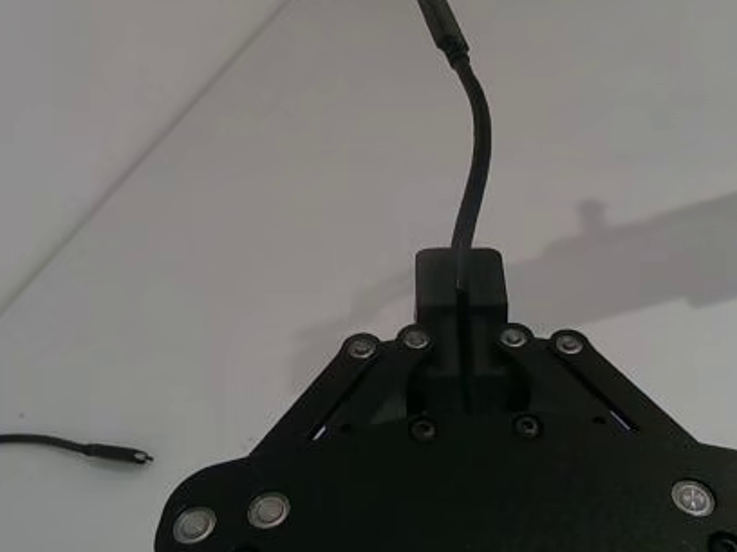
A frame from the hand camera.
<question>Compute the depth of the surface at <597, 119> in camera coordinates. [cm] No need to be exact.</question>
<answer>45 cm</answer>
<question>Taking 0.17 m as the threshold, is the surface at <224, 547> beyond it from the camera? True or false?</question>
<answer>false</answer>
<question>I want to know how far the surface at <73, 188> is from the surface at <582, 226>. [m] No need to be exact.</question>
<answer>0.44 m</answer>
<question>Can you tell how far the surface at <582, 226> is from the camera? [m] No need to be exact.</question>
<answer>0.39 m</answer>
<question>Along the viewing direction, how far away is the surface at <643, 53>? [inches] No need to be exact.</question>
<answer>19 in</answer>
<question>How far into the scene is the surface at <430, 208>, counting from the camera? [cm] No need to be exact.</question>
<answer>47 cm</answer>
